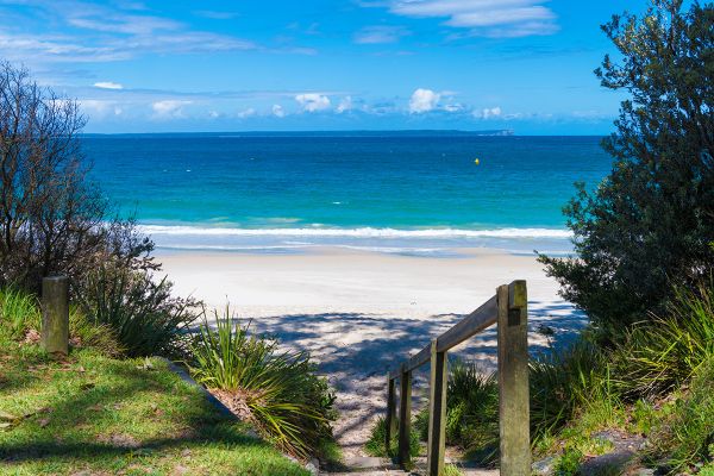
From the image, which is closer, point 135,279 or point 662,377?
point 662,377

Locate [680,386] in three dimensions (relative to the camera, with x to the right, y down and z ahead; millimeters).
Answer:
(2218, 1017, 5328)

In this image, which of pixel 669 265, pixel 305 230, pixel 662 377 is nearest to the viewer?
pixel 662 377

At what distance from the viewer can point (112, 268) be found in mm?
9594

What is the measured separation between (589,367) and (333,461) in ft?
7.61

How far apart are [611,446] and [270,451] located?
216 centimetres

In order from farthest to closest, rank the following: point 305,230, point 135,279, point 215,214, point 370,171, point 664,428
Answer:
point 370,171, point 215,214, point 305,230, point 135,279, point 664,428

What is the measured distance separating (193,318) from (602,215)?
14.0ft

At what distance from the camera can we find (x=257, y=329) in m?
12.2

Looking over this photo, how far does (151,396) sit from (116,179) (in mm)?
66165

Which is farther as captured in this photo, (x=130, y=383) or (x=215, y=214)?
(x=215, y=214)

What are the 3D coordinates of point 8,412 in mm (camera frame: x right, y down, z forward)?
(-2295, 1150, 5117)

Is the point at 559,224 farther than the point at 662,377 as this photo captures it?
Yes

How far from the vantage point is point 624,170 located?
735 centimetres

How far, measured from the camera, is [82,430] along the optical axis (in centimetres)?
488

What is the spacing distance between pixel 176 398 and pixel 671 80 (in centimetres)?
496

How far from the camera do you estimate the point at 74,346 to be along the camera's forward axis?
22.2 feet

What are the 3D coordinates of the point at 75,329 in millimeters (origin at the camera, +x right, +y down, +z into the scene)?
(-2548, 824, 7027)

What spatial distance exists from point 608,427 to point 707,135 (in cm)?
290

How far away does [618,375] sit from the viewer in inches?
227

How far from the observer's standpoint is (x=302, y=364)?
6.96m

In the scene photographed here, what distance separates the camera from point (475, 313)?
13.2ft

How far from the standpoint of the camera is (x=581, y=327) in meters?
11.5
